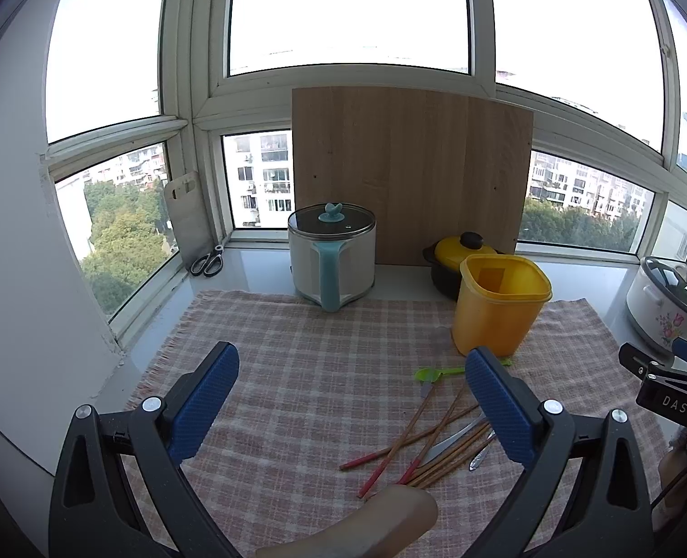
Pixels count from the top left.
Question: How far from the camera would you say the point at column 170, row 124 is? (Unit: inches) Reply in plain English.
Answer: The distance between the lens and the point at column 170, row 124 is 19.3 inches.

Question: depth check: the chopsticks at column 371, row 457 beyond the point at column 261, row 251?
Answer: no

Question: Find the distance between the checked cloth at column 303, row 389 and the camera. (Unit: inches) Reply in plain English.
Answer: The checked cloth at column 303, row 389 lies at roughly 15.1 inches from the camera.

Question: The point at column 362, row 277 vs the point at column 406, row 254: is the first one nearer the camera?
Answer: yes

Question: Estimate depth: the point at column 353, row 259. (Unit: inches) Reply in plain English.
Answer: The point at column 353, row 259 lies at roughly 19.5 inches from the camera.

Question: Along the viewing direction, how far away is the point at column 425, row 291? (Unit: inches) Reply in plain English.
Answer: The point at column 425, row 291 lies at roughly 22.9 inches from the camera.

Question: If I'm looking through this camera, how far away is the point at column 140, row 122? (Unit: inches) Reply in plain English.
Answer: The range from the camera to the point at column 140, row 122 is 16.2 inches.

